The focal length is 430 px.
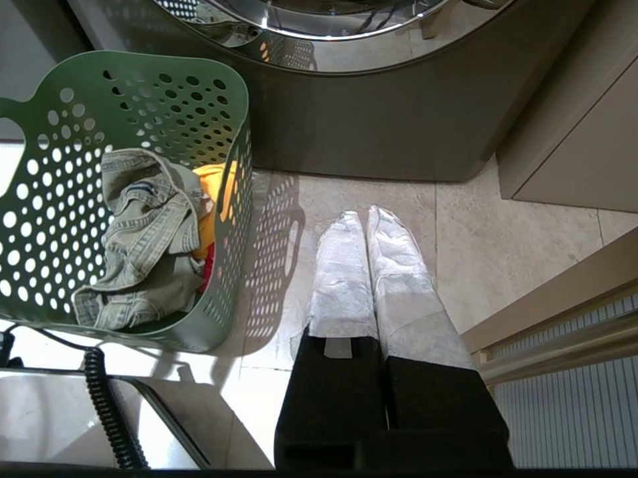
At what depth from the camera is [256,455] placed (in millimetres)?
665

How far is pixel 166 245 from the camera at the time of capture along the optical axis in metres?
0.637

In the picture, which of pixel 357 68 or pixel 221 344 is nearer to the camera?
pixel 357 68

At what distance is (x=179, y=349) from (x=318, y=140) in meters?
0.431

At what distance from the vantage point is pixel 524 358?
0.495 meters

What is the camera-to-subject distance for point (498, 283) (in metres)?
0.796

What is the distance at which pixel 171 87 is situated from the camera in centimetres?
62.7

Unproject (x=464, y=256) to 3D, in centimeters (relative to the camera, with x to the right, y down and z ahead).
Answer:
(28.2, 3.4, 81.5)

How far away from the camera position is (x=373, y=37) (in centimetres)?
52.7

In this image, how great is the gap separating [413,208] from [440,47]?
0.367 m

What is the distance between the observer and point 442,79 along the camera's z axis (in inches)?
23.42

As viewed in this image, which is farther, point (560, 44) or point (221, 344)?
point (221, 344)

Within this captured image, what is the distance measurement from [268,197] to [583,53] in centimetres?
57.3

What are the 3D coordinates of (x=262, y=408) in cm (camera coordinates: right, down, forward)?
(-9.3, 27.7, 69.5)

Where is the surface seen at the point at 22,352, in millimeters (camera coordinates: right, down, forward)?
(-502, 193, 720)

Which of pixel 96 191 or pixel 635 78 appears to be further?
pixel 96 191

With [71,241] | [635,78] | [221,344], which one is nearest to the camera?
[635,78]

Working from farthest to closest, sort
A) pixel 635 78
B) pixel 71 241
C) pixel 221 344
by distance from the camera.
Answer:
pixel 221 344 > pixel 71 241 > pixel 635 78

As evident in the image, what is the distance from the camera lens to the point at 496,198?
0.865 metres

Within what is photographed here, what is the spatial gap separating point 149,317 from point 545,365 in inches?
21.78

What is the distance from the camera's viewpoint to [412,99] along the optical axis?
63.6cm

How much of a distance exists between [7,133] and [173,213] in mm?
474

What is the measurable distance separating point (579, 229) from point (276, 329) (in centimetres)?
63.7
